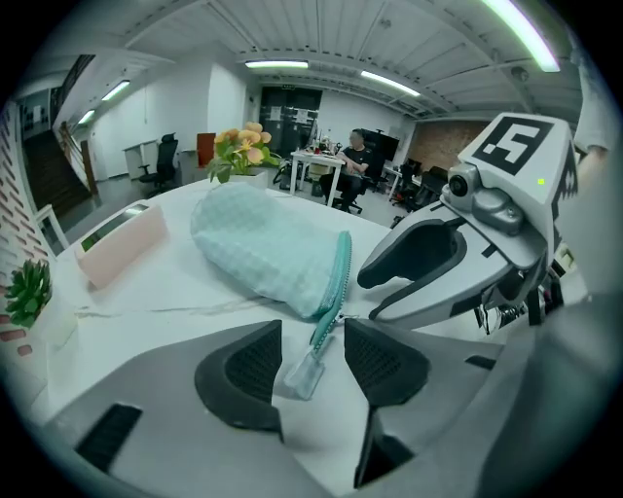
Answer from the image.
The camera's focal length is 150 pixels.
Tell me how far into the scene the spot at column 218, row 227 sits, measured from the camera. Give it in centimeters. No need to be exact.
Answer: The camera sees the spot at column 218, row 227 at a depth of 13 cm.
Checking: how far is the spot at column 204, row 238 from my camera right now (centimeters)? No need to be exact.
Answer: Along the camera's viewing axis, the spot at column 204, row 238 is 12 cm out.
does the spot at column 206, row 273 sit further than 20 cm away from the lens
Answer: no
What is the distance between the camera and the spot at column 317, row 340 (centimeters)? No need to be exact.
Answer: In this image, the depth of the spot at column 317, row 340 is roughly 10 cm.
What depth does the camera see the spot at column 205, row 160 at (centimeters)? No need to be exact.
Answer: Looking through the camera, the spot at column 205, row 160 is about 218 cm away.
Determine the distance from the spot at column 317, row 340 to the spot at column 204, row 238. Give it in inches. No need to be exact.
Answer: The spot at column 317, row 340 and the spot at column 204, row 238 sit about 5 in from each other.
